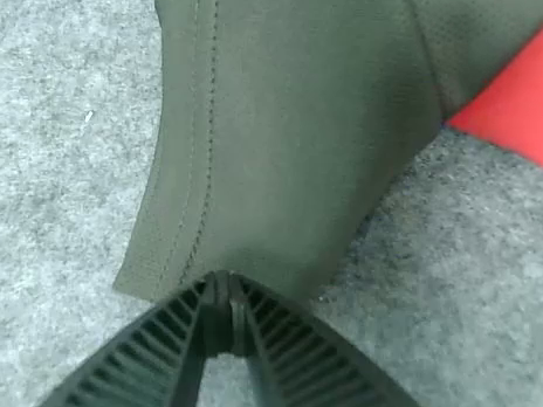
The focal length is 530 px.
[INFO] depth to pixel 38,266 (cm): 16
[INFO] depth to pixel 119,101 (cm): 17
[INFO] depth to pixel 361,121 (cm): 15
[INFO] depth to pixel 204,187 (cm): 16
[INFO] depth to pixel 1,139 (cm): 17
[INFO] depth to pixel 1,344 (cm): 16
